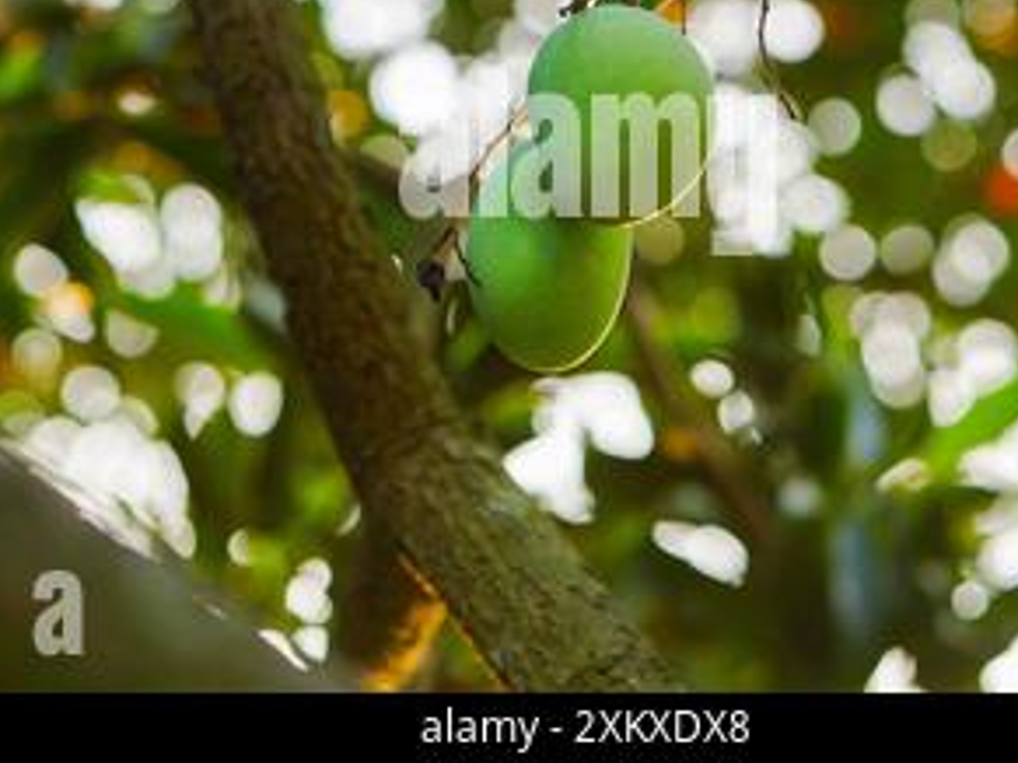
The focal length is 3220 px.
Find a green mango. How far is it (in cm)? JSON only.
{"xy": [540, 271], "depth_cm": 127.4}
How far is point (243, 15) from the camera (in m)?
1.400
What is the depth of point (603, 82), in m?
1.230
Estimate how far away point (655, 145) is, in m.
1.236
